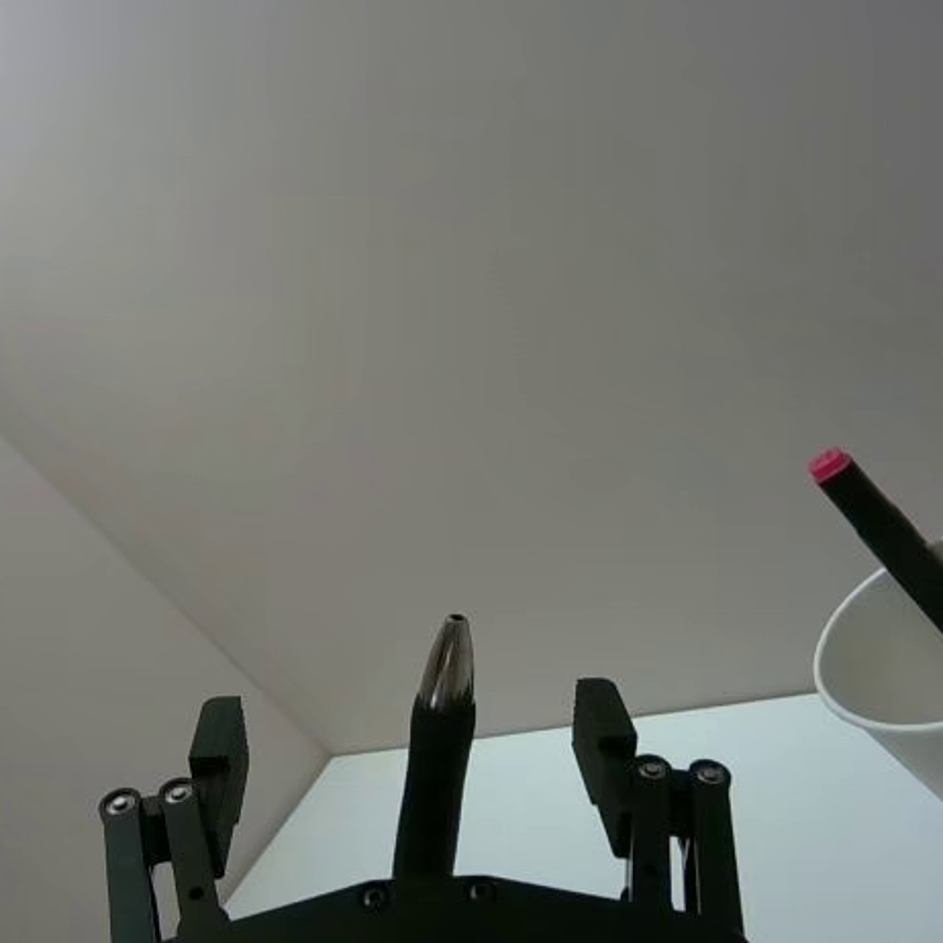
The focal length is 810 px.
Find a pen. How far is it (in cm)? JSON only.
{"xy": [437, 750], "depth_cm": 14.7}
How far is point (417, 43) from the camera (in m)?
0.324
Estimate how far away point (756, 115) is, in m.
0.275
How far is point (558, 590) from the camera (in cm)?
51.2
